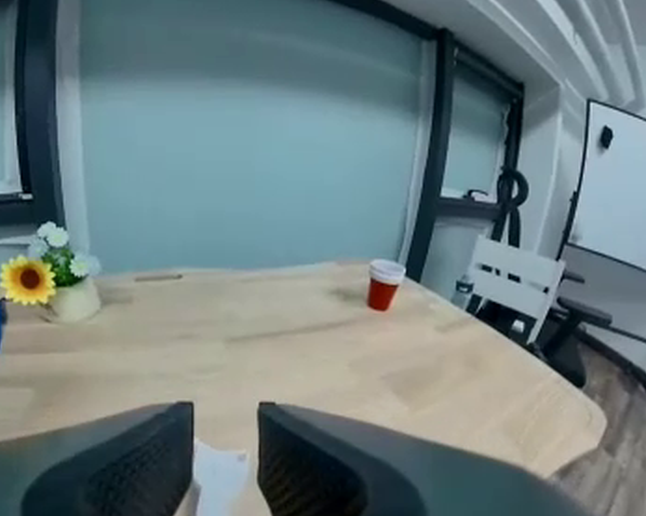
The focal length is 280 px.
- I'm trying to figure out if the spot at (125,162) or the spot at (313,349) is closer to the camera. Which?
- the spot at (313,349)
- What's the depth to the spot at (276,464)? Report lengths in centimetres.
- 10 centimeters
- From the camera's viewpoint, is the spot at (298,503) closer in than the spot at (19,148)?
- yes
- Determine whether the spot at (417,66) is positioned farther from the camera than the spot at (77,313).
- yes
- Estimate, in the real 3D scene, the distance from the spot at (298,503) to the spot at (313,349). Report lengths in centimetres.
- 39 centimeters
